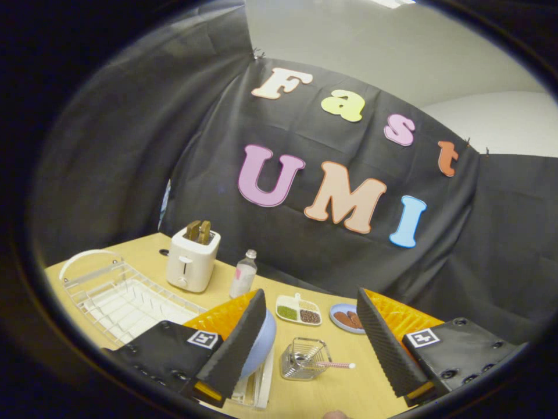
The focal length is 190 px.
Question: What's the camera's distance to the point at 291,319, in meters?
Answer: ~0.489 meters

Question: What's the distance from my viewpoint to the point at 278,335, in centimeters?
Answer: ~41.1 centimeters

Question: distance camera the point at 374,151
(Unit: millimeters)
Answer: ~852 millimeters

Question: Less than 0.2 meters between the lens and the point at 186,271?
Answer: no

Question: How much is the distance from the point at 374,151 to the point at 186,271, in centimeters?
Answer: ~100.3 centimeters

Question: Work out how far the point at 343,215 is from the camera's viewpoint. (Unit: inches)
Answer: ~33.2 inches

